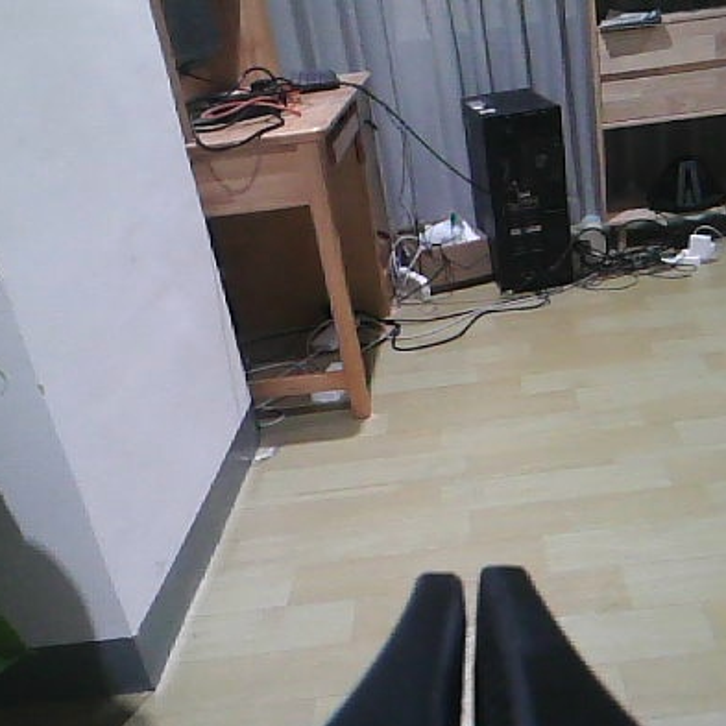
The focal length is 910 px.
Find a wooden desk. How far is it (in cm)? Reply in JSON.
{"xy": [290, 167], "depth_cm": 209.8}
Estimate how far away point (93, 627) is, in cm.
145.0
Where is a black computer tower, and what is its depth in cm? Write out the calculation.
Pixel: (520, 185)
Endpoints: (510, 91), (529, 289)
Span in pixels = √((529 - 510)² + (289 - 91)²) = 199 px
True span ≈ 67.7 cm
Distance = focal length · true span / span in pixels = 910 · 67.7 / 199 = 309.6 cm
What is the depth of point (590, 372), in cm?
245.6
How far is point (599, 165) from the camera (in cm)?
329.2
